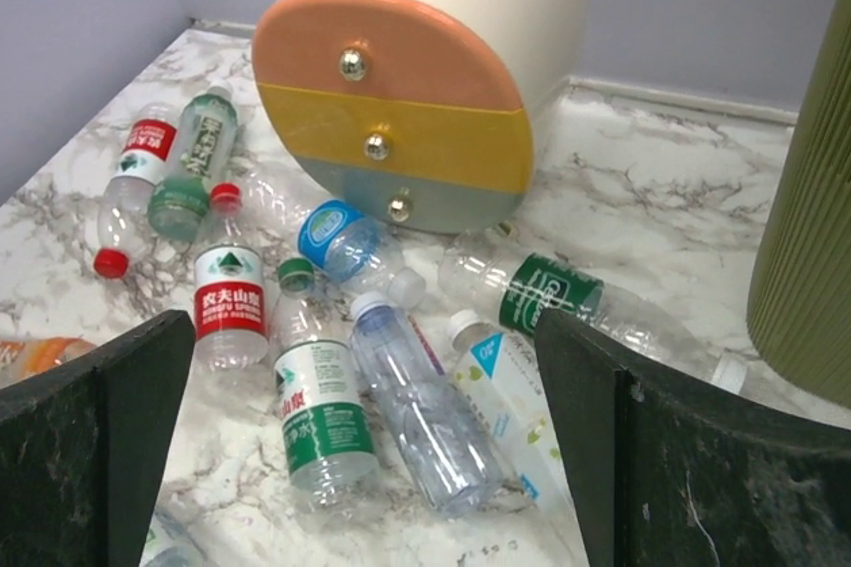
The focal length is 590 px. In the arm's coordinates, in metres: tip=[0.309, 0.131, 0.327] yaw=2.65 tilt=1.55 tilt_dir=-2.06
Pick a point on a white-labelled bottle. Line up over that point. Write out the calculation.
White-labelled bottle: pixel (229, 265)
Where the gripper would land: (487, 559)
Offset right in the picture ≈ -0.194 m
Offset up in the picture ≈ 0.232 m
Picture right, in the arm's axes = (cos(yaw), sin(yaw)) = (cos(2.65), sin(2.65)) = (-0.882, 0.472)
Picture up, in the arm's axes = (-sin(yaw), cos(yaw)) = (-0.472, -0.882)
Move = offset right × picture right + offset up × picture up = -0.194 × (-0.882, 0.472) + 0.232 × (-0.472, -0.882) = (0.062, -0.296) m
Goal = tip + move = (0.309, 0.131) + (0.062, -0.296) = (0.371, -0.165) m
Distance to move = √(0.062² + (-0.296)²) = 0.302 m
Lined up to begin with (within 0.02 m)? 0.302 ≥ 0.02, so no
